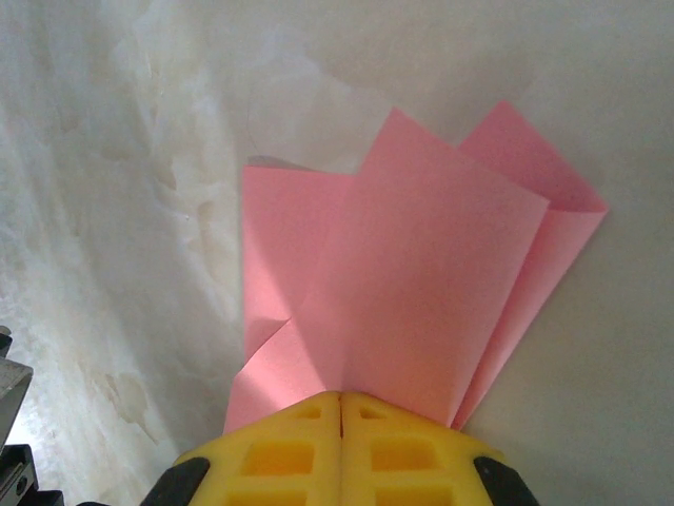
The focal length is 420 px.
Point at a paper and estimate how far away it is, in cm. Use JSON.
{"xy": [398, 276], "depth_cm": 7.6}
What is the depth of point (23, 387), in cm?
9.6
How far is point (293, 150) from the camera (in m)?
0.089
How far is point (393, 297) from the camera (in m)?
0.078
